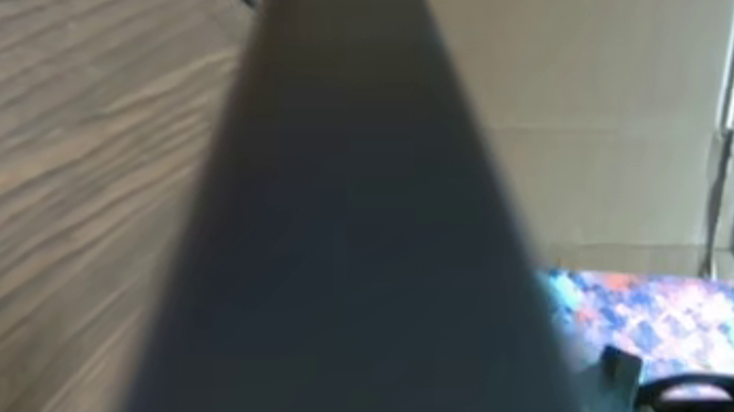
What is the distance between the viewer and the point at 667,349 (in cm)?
103.2

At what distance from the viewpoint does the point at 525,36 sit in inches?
34.78

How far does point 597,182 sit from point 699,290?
0.734 ft

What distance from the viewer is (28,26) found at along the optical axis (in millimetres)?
212

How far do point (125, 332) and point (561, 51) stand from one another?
0.74 meters

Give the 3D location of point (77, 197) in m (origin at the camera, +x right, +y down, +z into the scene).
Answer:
(-0.104, -0.003, 0.242)

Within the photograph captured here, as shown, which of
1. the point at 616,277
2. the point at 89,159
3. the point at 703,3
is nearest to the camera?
the point at 89,159

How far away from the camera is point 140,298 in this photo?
0.950 feet

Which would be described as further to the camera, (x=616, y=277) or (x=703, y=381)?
(x=616, y=277)

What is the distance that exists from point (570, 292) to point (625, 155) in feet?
0.73

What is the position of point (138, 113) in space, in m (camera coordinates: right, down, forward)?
(-0.094, -0.038, 0.281)

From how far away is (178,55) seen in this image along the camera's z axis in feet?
1.02

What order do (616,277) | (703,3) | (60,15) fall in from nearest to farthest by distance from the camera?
(60,15) → (703,3) → (616,277)

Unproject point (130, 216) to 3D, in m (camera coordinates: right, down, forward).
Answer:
(-0.097, 0.004, 0.279)

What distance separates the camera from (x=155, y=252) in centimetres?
30.0

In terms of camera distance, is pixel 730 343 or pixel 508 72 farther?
pixel 730 343

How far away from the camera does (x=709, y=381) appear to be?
0.26 meters

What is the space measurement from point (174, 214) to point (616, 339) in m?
0.88

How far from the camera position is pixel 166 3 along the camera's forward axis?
29.9cm

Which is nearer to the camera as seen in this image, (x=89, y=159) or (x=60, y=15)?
(x=60, y=15)

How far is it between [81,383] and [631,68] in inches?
31.57

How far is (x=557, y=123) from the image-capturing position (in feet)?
3.02

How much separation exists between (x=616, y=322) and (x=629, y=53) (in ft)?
1.31
